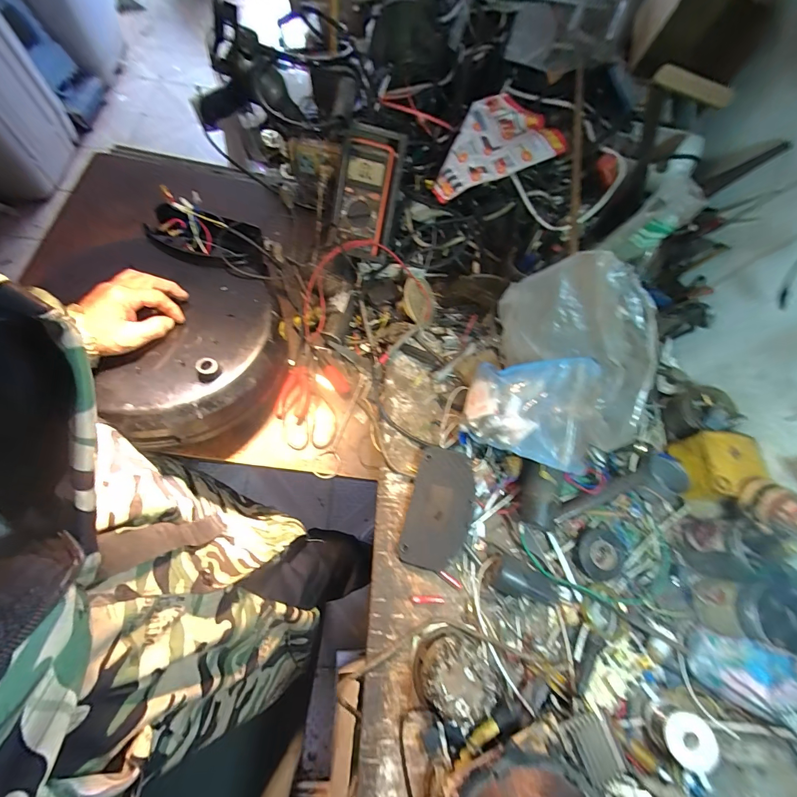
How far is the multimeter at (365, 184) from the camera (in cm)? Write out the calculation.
Endpoints: (376, 127), (359, 239)
Actual span ~ 18.9 cm
Span in the image = sqrt((376 - 359)**2 + (239 - 127)**2) = 113 px
Focal length ~ 370 px
Depth = focal length * actual span / span in the image = 370 * 18.9 / 113 = 61.9 cm
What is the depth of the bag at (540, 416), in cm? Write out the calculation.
Endpoints: (463, 409), (600, 409)
Actual span ~ 19.5 cm
Span in the image = 600 - 463 = 137 px
Depth = focal length * actual span / span in the image = 370 * 19.5 / 137 = 52.7 cm
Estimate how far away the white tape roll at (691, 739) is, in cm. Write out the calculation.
Endpoints: (691, 713), (691, 772)
Actual span ~ 6.7 cm
Span in the image = 772 - 713 = 59 px
Depth = focal length * actual span / span in the image = 370 * 6.7 / 59 = 42.0 cm
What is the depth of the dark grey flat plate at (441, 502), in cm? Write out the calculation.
Endpoints: (456, 451), (424, 569)
Actual span ~ 17.9 cm
Span in the image = sqrt((456 - 424)**2 + (569 - 451)**2) = 122 px
Depth = focal length * actual span / span in the image = 370 * 17.9 / 122 = 54.3 cm
